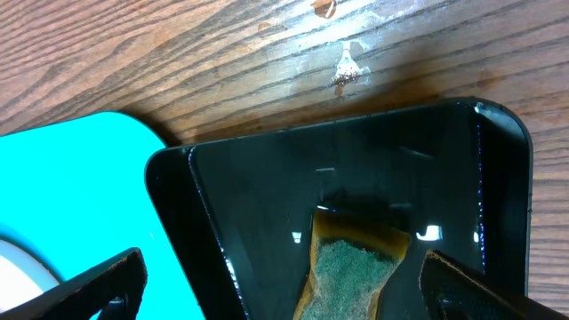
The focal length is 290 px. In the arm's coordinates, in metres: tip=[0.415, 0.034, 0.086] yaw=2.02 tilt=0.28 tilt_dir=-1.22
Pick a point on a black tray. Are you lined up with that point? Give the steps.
Black tray: pixel (420, 167)
Going straight down, the gripper lands at: (323, 162)
Offset right in the picture ≈ 0.053 m
Offset up in the picture ≈ 0.003 m
Picture right, in the arm's axes = (cos(yaw), sin(yaw)) = (cos(2.02), sin(2.02)) = (-0.434, 0.901)
Picture up, in the arm's axes = (-sin(yaw), cos(yaw)) = (-0.901, -0.434)
Move = offset right × picture right + offset up × picture up = 0.053 × (-0.434, 0.901) + 0.003 × (-0.901, -0.434) = (-0.026, 0.046) m
Target = tip + move = (0.415, 0.034) + (-0.026, 0.046) = (0.389, 0.080) m
Length of the move = √((-0.026)² + 0.046²) = 0.053 m
Lined up (within 0.02 m)? 0.053 ≥ 0.02, so no
